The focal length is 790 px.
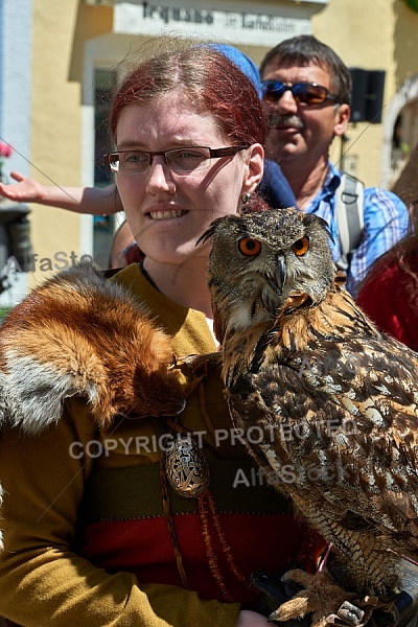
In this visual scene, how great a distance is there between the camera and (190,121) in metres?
1.69

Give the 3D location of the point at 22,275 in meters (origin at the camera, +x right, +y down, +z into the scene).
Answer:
(-0.52, -0.11, 2.21)

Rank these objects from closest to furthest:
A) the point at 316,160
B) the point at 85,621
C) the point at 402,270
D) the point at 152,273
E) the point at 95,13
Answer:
1. the point at 85,621
2. the point at 152,273
3. the point at 402,270
4. the point at 316,160
5. the point at 95,13

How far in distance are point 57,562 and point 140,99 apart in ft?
3.15

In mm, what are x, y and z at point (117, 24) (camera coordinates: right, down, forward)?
(-921, -2911, 7969)

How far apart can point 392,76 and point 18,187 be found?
800 centimetres

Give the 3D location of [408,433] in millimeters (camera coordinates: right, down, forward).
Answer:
(394, 237, 1566)

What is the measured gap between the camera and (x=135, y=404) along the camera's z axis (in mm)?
1554

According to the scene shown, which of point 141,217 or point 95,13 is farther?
point 95,13

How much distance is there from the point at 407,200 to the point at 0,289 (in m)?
1.48

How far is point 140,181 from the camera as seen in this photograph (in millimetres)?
1713

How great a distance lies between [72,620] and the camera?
1.50 m

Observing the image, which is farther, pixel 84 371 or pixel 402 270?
pixel 402 270

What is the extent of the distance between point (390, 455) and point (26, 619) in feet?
2.53

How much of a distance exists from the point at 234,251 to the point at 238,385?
30 cm

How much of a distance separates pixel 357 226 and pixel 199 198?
1.61 m

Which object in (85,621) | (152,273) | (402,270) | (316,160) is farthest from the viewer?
(316,160)

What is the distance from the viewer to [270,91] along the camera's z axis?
131 inches

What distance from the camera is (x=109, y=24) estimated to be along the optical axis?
8133 millimetres

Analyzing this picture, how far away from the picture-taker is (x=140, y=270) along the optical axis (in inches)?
72.6

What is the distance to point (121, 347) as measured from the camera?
1.59 metres

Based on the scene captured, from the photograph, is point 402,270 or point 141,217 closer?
point 141,217

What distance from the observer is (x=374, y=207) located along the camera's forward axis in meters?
3.27
